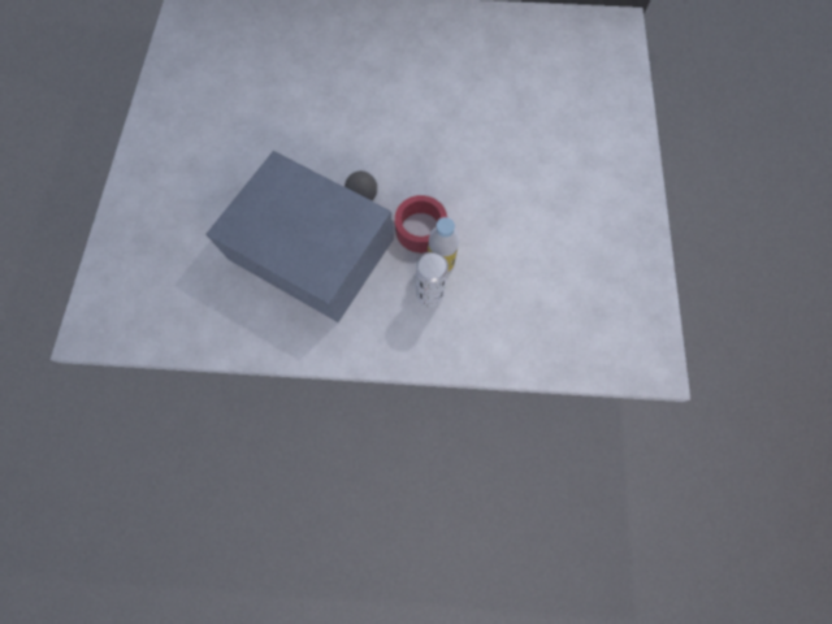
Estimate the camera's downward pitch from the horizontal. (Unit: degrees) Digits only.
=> 72
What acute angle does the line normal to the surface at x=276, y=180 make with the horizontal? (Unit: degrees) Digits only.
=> 90
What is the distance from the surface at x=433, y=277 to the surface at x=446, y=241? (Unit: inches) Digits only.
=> 2.8
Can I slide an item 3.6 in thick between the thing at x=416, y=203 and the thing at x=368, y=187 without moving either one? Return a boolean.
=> False
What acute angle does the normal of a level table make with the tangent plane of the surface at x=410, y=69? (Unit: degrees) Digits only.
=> 90
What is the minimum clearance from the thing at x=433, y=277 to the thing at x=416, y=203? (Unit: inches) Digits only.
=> 2.4
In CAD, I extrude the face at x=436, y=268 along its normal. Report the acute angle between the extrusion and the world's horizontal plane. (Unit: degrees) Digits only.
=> 89
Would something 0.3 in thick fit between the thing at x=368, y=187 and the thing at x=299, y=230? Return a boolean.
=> True
